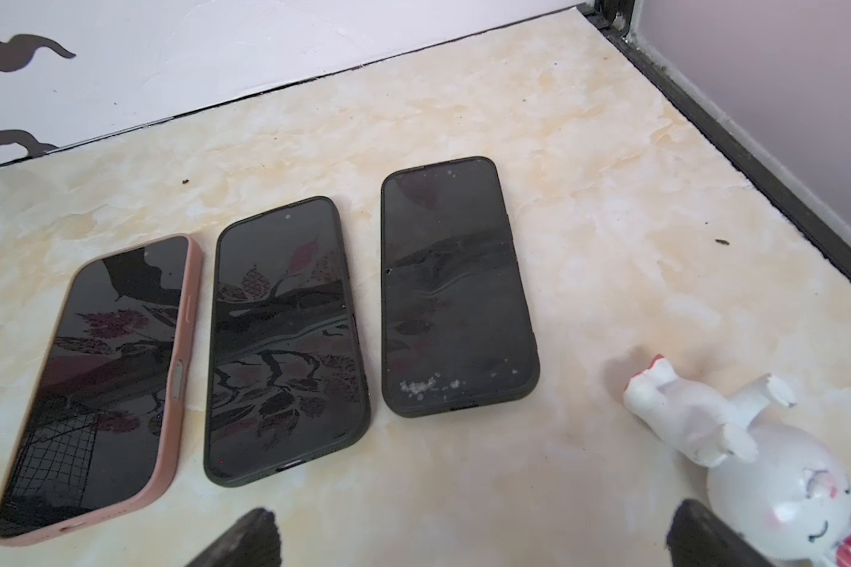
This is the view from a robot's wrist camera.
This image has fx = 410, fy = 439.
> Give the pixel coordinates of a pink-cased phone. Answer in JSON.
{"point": [97, 389]}
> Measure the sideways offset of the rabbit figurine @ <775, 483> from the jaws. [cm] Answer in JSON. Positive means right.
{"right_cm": 9.9}
